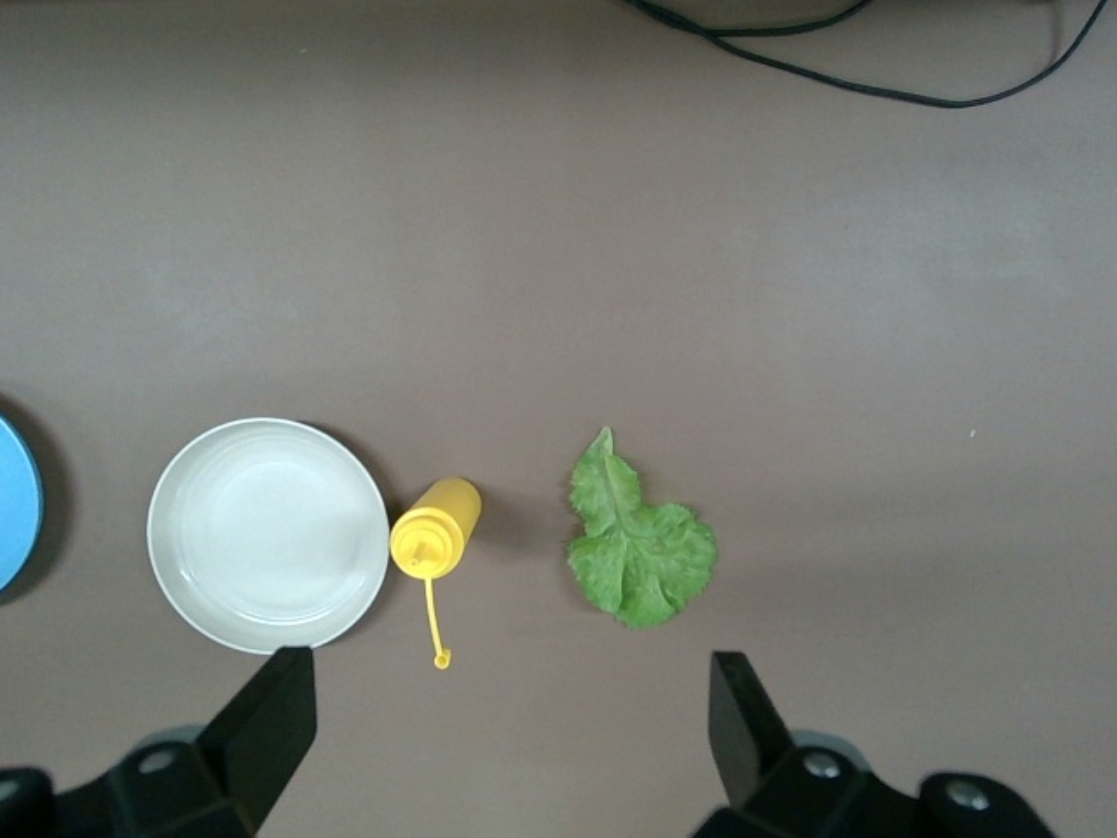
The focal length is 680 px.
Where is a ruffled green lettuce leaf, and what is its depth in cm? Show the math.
Location: (637, 549)
Opposite edges: (569, 487), (689, 602)
Apparent size = √((689 − 569)² + (602 − 487)²) = 166 px
Physical size ≈ 14.3 cm
Distance = focal length × physical size ÷ apparent size = 680 × 14.3 ÷ 166 = 58.6 cm
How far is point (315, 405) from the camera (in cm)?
57.0
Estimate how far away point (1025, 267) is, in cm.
56.6
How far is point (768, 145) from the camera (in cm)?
55.6
